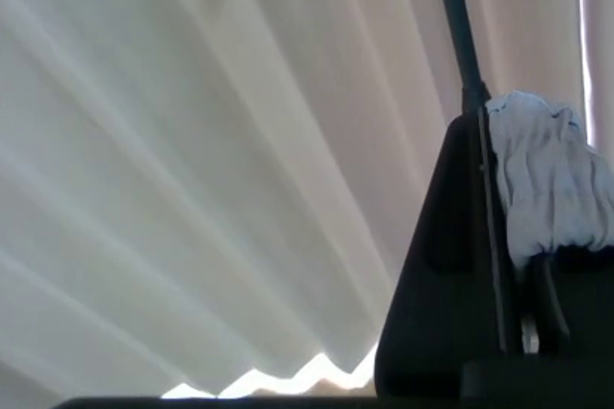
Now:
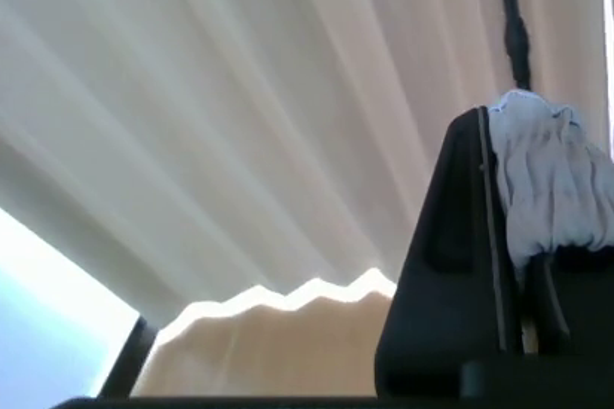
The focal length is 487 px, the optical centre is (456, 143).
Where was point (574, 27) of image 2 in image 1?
[541, 76]
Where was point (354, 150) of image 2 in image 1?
[283, 230]
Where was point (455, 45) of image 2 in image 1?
[399, 102]
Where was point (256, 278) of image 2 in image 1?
[177, 378]
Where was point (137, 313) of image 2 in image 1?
out of view
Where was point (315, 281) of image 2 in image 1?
[252, 373]
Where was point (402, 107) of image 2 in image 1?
[338, 180]
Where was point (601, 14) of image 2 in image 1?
[572, 60]
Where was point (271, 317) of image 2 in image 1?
out of view
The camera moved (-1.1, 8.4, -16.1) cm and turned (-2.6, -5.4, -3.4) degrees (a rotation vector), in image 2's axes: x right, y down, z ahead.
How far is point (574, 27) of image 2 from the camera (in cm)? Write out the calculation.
In image 1: (541, 76)
Lens distortion: small
Without the rotation = (541, 76) rotated by (2.6, 5.4, 3.4) degrees = (595, 58)
Disparity in y = 58 - 27 = 31 px
Pixels from centre = 58 - 143 = -85 px
Depth = (focal length * move down - pixels from centre * move ahead) / disparity = (487 * 8.4 - (-85) * (-16.1)) / 31 = (4090.8 - 1368.5) / 31 = 2722.3 / 31 = 87.8 cm
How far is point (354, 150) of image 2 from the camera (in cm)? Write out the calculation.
In image 1: (283, 230)
Lens distortion: small
Without the rotation = (283, 230) rotated by (2.6, 5.4, 3.4) degrees = (330, 197)
Disparity in y = 197 - 150 = 47 px
Pixels from centre = 197 - 143 = 54 px
Depth = (focal length * move down - pixels from centre * move ahead) / disparity = (487 * 8.4 - 54 * (-16.1)) / 47 = (4090.8 - (-869.4)) / 47 = 4960.2 / 47 = 105.5 cm
